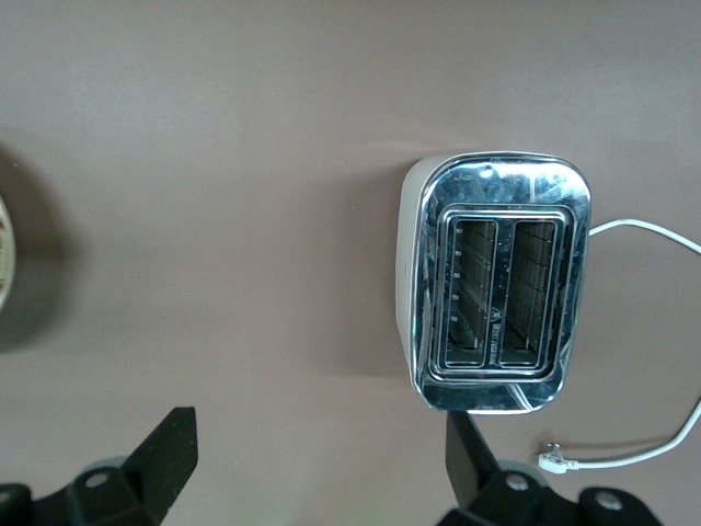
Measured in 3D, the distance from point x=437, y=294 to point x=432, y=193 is 9.1 cm.
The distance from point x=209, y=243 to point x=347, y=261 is 18.1 cm.
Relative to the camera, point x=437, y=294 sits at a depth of 38.3 cm.
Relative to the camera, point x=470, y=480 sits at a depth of 11.8 cm.
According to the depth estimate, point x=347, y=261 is 55.7 cm from the camera.
